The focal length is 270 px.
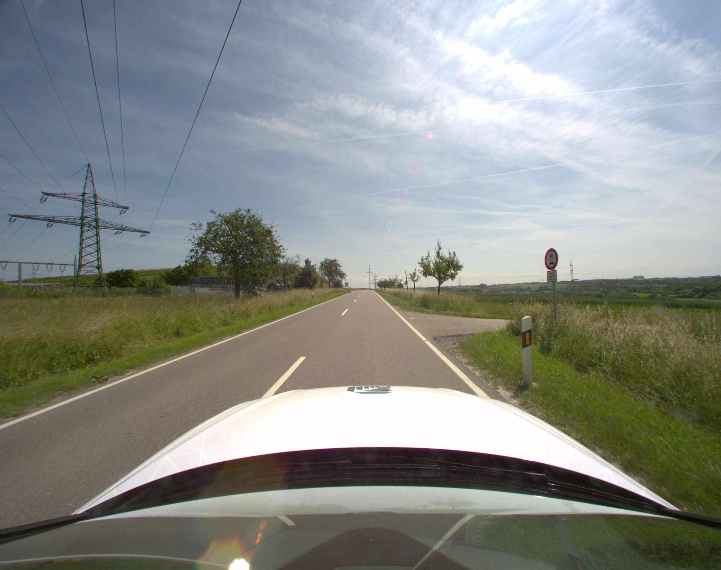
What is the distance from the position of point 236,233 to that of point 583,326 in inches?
711

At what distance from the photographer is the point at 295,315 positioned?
51.6ft

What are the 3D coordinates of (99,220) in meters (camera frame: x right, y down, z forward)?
(-46.81, -10.87, 47.54)

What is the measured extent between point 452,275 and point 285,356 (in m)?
16.6

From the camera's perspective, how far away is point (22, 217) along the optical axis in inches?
1627

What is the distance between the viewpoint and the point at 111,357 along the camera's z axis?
21.7 ft

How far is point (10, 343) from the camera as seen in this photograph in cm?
543

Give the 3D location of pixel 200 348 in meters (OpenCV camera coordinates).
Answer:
(-4.50, 1.76, 7.33)

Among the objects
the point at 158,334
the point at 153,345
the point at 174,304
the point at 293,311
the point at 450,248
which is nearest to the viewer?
the point at 153,345

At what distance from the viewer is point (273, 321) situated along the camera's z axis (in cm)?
1318

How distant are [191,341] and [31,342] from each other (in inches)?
120

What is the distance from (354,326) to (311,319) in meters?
3.56

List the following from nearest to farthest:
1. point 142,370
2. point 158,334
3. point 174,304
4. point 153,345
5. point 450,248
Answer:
point 142,370
point 153,345
point 158,334
point 174,304
point 450,248

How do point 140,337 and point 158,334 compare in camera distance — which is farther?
point 158,334

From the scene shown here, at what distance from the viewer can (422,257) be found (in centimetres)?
2101

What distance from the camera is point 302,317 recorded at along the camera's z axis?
1410 cm

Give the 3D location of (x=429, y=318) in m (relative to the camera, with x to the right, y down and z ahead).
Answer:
(3.05, 1.64, 12.89)

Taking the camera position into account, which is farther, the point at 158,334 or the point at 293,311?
the point at 293,311

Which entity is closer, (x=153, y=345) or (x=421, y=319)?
(x=153, y=345)

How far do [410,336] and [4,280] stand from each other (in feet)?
256

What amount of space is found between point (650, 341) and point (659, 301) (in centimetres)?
4539

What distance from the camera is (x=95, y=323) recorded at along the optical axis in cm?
685

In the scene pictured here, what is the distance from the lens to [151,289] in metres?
54.0
